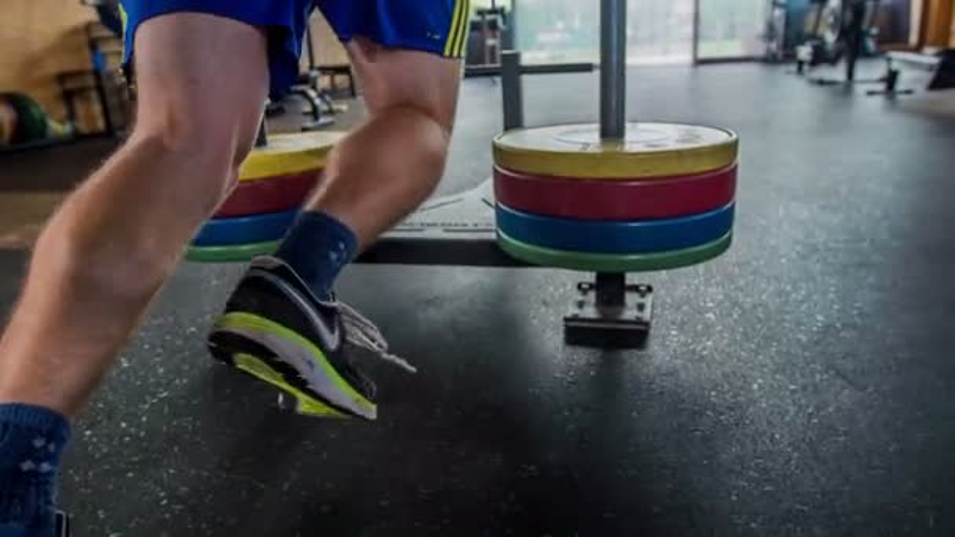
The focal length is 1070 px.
Looking at the picture, what's the actual width of the metal base plate at x=610, y=319?

Maybe 0.15m.

What is the longest measurement of the green weight plate at x=613, y=258?

It's 0.43m long.

What's the depth of the blue weight plate at x=616, y=231 in this frame?

Maybe 2.01m.

Actual length of the yellow weight plate at x=616, y=154, please.

around 0.46m

Compare the real-world size of the red weight plate at x=614, y=195 and the athletic shoe at x=299, y=343. Which is larger?

That would be the red weight plate.

Report the longest visible dimension of the blue weight plate at x=616, y=231.

Somewhere around 0.43m.

Tell me how far into the scene the green weight plate at x=613, y=258 sits, measured from the camera.

Estimated at 2.03m.

